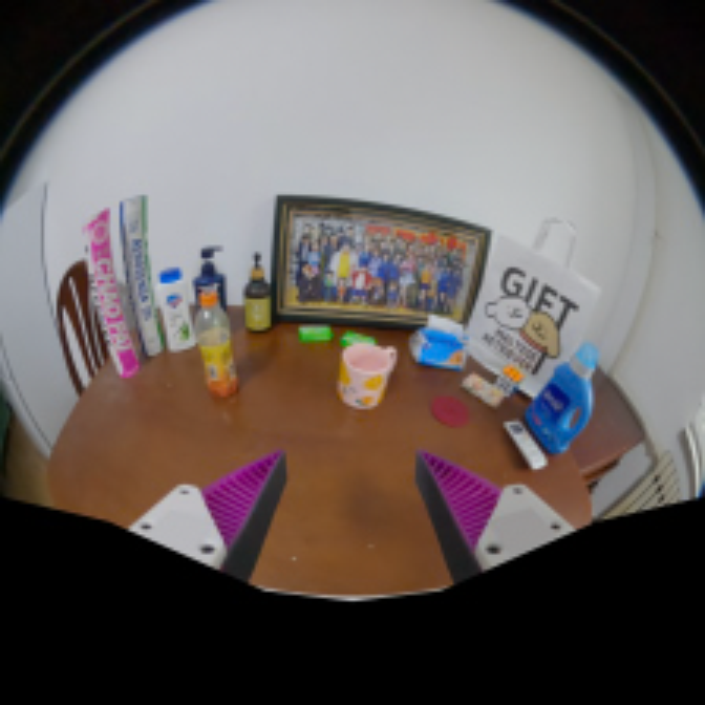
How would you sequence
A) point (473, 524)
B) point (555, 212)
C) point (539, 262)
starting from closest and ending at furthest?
point (473, 524)
point (539, 262)
point (555, 212)

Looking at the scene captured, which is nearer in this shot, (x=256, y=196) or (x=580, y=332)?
(x=580, y=332)

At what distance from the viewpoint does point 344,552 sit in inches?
11.53

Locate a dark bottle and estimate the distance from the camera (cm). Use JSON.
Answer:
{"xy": [259, 297], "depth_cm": 64.6}

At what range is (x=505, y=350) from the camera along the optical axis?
0.652 meters

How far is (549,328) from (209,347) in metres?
0.731

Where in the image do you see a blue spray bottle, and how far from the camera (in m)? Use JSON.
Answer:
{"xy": [564, 401], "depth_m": 0.440}

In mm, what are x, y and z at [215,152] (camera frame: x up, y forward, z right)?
(568, 549, -397)

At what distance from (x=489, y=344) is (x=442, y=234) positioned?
1.102ft

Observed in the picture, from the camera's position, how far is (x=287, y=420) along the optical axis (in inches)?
19.01

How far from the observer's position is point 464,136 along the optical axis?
22.49 inches

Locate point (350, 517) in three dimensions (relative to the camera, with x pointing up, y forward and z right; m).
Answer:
(-0.237, 0.340, -0.005)

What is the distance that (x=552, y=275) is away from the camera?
0.499m

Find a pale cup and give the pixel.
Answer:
(369, 372)

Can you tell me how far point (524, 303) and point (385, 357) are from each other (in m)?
0.382

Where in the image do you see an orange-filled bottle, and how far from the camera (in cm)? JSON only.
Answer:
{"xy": [215, 347], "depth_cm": 43.3}

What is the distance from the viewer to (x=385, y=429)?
0.491 m

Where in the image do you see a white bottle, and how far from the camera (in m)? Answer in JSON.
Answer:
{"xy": [174, 306], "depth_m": 0.538}

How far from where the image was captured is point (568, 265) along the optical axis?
1.504 feet

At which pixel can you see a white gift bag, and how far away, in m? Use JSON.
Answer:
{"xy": [536, 310], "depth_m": 0.556}

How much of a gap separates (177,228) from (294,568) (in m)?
0.903

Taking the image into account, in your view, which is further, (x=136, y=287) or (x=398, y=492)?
(x=136, y=287)

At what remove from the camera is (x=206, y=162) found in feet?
1.836
